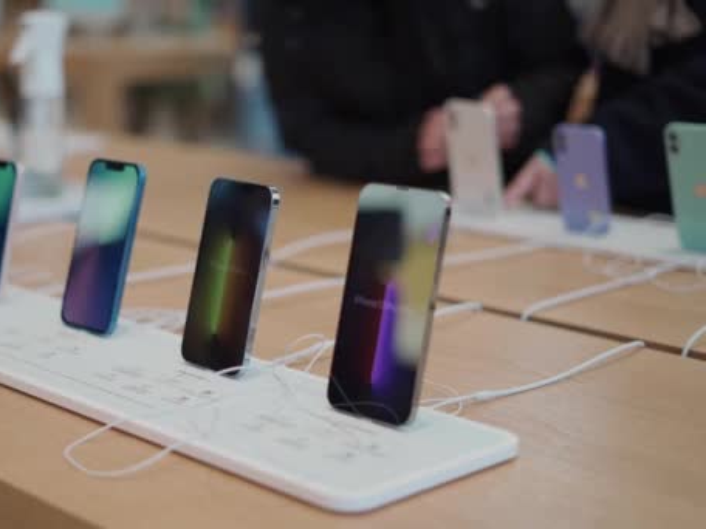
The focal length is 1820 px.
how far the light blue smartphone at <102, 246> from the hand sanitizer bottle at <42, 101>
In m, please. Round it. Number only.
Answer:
0.7
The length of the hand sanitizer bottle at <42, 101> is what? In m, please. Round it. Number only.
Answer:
0.2
